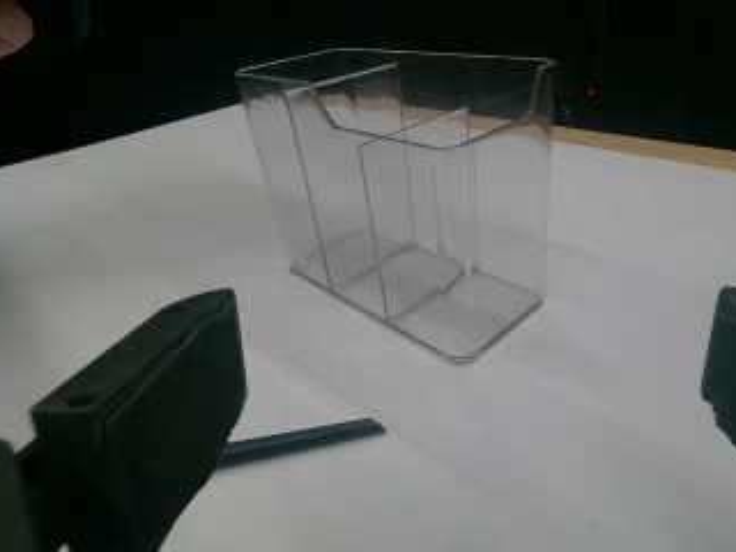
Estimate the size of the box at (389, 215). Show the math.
Real size ≈ 12.2 cm
Opposite edges: (384, 322), (397, 51)
Size in pixels = √((397 − 384)² + (322 − 51)²) = 271 px
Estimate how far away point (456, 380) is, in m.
0.189
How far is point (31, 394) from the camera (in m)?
0.203
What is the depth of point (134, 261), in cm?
29.6
